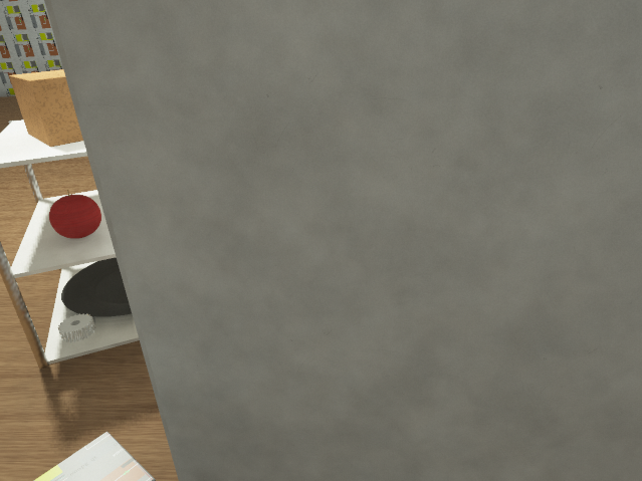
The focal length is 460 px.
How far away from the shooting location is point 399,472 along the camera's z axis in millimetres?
385

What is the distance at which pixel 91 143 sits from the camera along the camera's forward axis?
0.30 metres

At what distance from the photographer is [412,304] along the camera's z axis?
31.0cm

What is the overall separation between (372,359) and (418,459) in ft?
0.35

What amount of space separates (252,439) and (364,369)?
13.1 centimetres

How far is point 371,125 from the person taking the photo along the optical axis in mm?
262

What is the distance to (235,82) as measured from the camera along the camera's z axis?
265 millimetres

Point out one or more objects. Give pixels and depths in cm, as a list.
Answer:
- gear [76,327]: 74.8 cm

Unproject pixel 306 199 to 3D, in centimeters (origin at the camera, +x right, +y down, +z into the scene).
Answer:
(-0.9, -2.6, 29.0)

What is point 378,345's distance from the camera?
33.1 cm

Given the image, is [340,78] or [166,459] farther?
[166,459]

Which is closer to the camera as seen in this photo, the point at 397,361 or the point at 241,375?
the point at 397,361

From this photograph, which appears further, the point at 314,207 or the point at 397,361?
the point at 397,361

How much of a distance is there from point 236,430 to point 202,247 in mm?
176

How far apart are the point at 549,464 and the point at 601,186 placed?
22.3 cm

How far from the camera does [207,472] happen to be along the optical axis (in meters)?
0.43

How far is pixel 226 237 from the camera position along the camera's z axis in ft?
1.03

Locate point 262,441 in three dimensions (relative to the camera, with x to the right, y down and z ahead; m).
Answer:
(-0.050, 0.173, 0.398)
